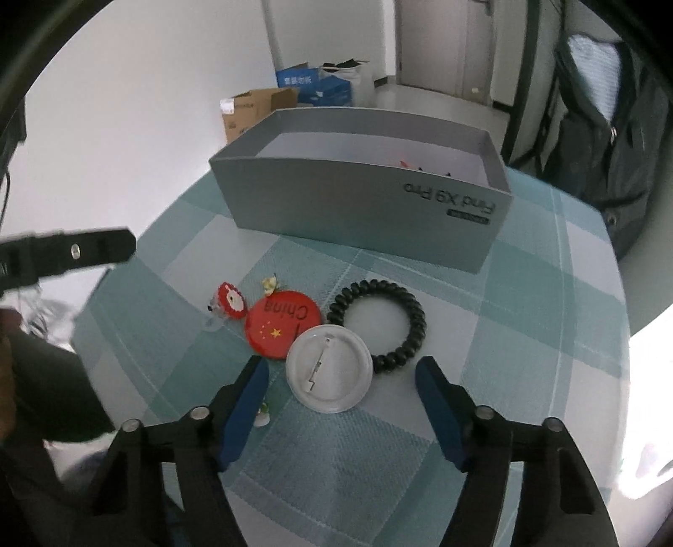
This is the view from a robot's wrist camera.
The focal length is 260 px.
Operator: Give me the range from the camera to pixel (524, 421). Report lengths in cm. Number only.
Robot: 9.7
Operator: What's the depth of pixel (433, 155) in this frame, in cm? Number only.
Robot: 17.8
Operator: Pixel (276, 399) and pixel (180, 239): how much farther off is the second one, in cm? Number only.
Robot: 7.1
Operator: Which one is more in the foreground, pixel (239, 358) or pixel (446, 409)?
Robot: pixel (446, 409)
